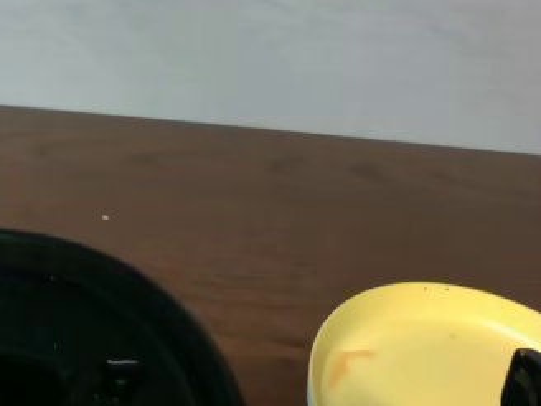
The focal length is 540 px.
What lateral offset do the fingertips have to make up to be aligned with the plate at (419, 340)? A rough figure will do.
11 cm right

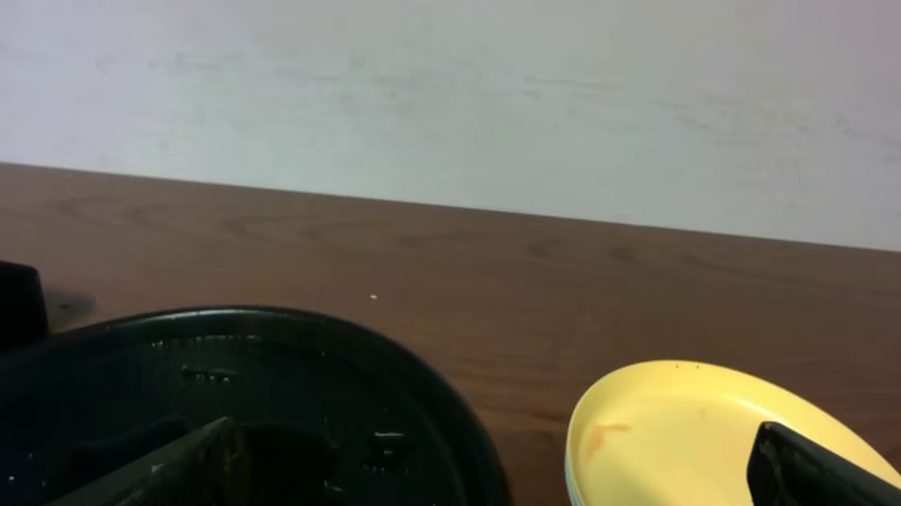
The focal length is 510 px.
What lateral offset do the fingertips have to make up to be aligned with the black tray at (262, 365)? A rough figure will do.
16 cm left

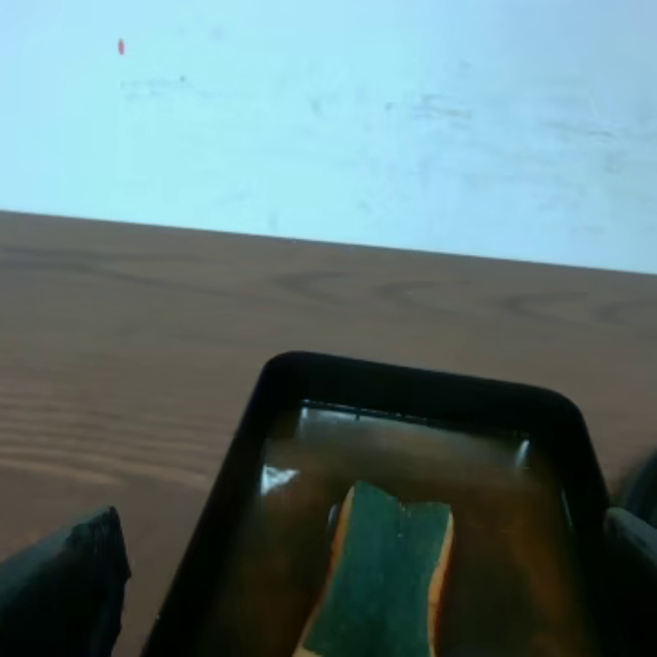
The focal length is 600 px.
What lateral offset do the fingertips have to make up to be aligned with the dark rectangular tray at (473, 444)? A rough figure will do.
7 cm right

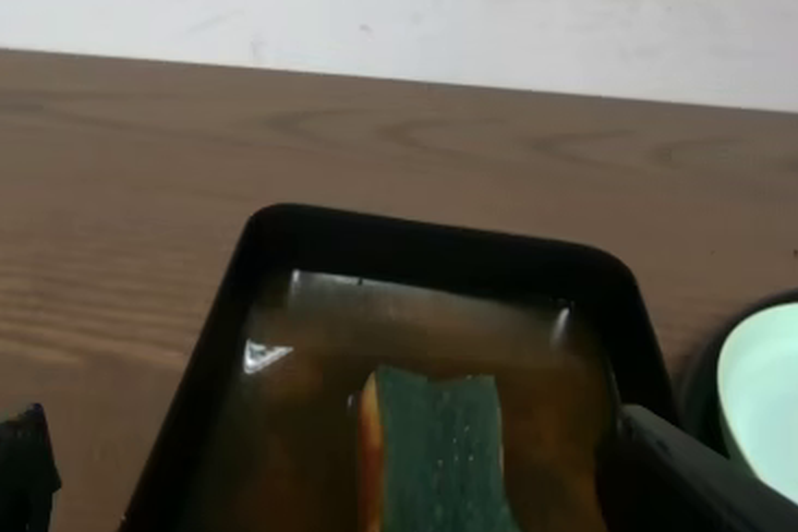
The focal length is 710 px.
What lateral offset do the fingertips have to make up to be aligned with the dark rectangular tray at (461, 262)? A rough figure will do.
7 cm right

